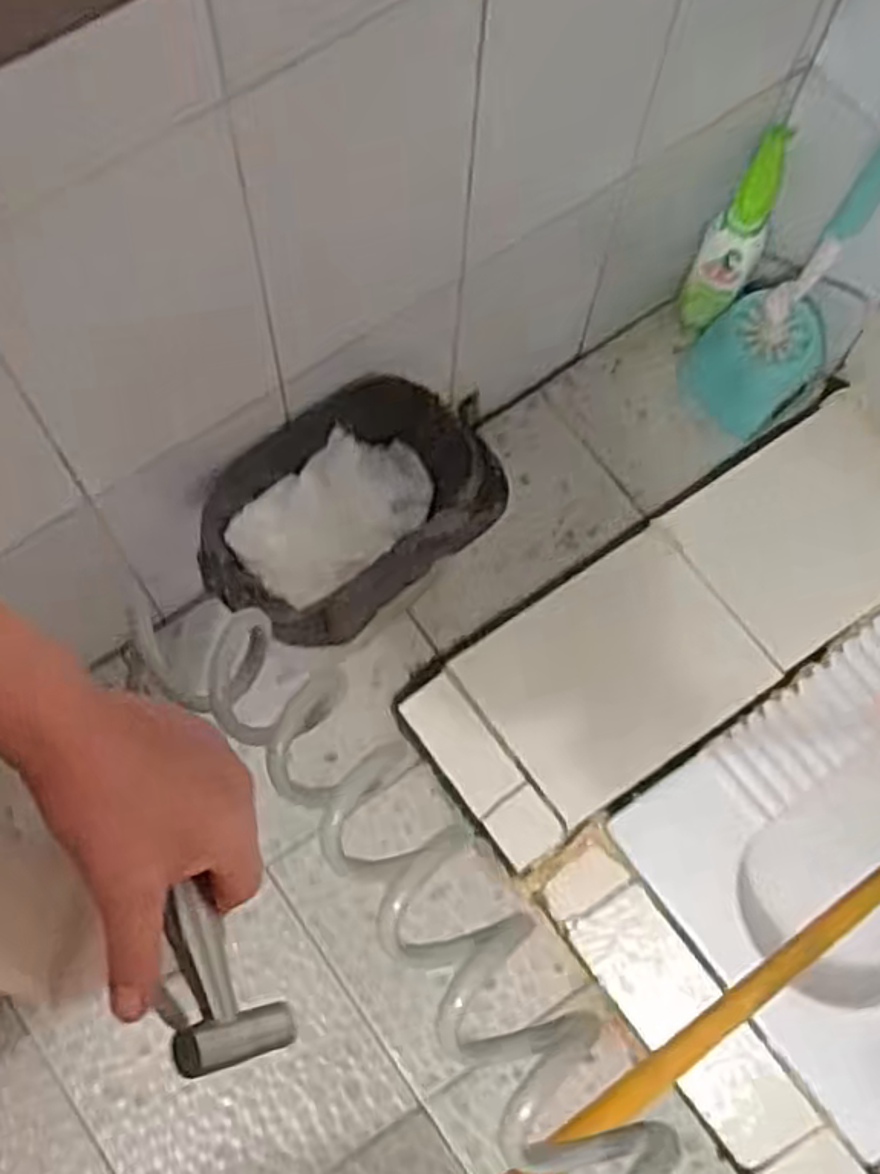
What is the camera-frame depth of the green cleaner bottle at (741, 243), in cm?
113.1
